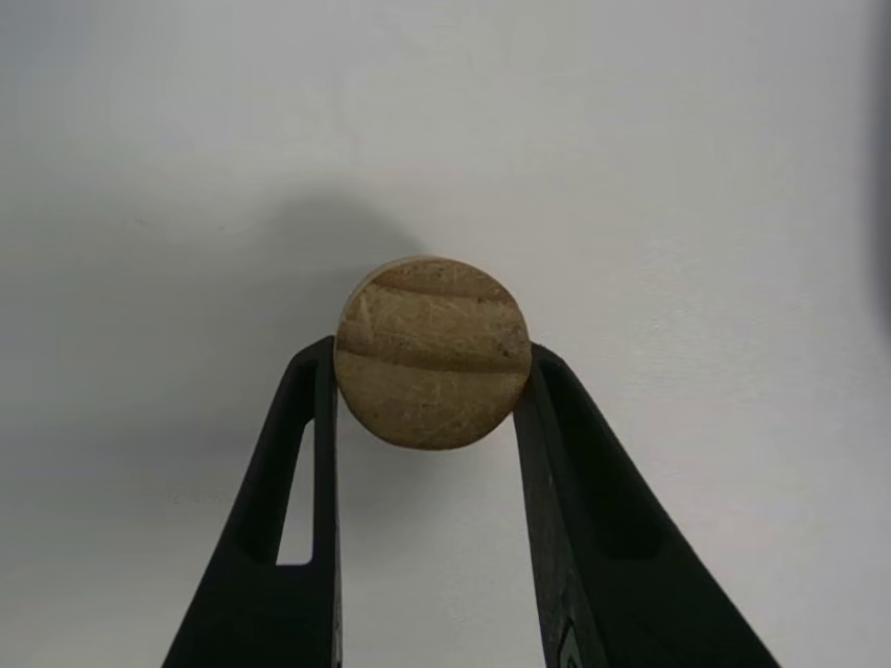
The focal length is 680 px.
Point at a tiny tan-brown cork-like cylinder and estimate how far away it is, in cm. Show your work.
Position in the image: (434, 356)
Edges: (334, 353), (531, 353)
Span in the image = 531 - 334 = 197 px
True span: about 3.2 cm
Depth = focal length * true span / span in the image = 680 * 3.2 / 197 = 11.0 cm
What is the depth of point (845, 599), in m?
0.160
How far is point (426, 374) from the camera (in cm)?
11.1
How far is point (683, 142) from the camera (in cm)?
14.1
